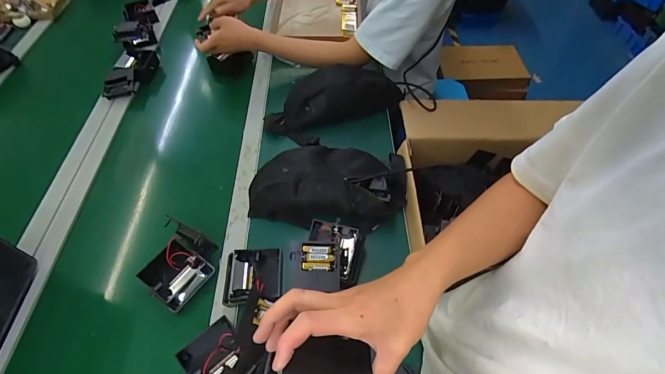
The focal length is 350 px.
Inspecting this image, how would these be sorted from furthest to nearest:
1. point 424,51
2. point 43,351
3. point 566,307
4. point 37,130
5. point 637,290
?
point 37,130
point 424,51
point 43,351
point 566,307
point 637,290

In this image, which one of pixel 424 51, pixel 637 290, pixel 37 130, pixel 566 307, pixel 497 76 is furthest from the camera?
pixel 497 76

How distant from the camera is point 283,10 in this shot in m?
1.074

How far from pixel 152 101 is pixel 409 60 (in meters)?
0.703

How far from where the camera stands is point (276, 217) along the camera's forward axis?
664 mm

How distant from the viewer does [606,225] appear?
237 mm

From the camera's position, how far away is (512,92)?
5.365 feet

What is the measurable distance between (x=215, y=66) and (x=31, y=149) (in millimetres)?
628

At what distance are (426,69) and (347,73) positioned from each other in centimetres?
29.8

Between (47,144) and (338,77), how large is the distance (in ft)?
3.121

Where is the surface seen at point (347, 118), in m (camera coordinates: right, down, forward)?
(0.036, -0.162, 0.822)

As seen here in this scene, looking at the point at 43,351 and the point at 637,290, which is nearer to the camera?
the point at 637,290

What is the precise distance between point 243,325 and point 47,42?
122.3cm

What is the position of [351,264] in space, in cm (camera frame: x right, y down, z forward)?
(3.2, 12.8, 57.7)

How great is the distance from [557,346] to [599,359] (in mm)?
33

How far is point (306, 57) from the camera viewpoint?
894mm

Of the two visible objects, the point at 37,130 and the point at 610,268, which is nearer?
the point at 610,268

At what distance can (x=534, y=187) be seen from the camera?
37.0cm

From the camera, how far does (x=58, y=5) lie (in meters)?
1.175

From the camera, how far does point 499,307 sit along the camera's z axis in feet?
1.114

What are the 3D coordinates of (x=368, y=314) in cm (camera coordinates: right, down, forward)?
(2.9, 10.4, 28.3)

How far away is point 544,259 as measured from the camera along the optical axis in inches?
11.68
